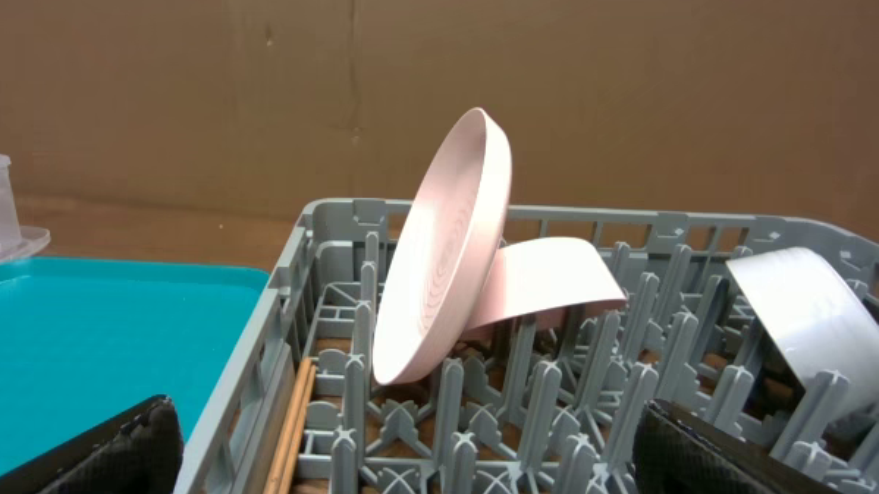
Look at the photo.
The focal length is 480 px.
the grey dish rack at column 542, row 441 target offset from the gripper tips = Right 7.7 centimetres, down 14.0 centimetres, forward 12.8 centimetres.
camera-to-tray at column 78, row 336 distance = 39.8 centimetres.
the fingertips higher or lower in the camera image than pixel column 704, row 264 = Lower.
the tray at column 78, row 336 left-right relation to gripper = Left.
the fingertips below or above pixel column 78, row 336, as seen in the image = Below.
